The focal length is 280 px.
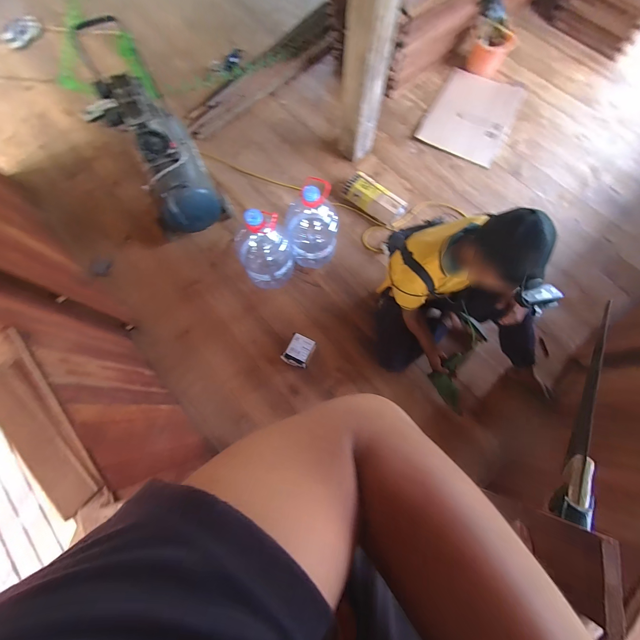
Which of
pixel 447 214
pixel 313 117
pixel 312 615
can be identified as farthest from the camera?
pixel 313 117

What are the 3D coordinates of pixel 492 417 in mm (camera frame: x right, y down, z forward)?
(833, 474, 1336)

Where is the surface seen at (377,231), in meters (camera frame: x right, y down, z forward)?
(0.325, -0.503, 1.569)

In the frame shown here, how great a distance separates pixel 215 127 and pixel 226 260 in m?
1.015

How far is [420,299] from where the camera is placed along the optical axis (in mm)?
1123

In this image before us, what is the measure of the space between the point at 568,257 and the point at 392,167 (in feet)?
3.764

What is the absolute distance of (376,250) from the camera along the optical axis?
5.017 ft

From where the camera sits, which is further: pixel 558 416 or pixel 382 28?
pixel 382 28

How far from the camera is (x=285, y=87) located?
2011mm

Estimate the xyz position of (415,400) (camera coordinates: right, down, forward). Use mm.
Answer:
(435, 364, 1255)

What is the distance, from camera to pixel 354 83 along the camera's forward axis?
1.382 metres

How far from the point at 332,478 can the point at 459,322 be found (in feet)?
4.426

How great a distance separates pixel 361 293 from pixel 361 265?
0.593 feet

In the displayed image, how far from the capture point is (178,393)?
1.325 m

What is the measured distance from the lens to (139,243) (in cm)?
152.3

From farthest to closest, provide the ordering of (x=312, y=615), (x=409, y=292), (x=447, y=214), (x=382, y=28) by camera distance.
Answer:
1. (x=447, y=214)
2. (x=382, y=28)
3. (x=409, y=292)
4. (x=312, y=615)

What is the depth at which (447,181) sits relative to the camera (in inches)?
68.11

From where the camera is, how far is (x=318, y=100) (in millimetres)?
1953

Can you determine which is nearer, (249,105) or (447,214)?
(447,214)

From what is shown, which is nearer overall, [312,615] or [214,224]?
[312,615]

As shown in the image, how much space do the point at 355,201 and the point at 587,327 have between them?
1342 millimetres

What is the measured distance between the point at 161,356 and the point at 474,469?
1494 millimetres

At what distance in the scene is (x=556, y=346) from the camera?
4.797ft
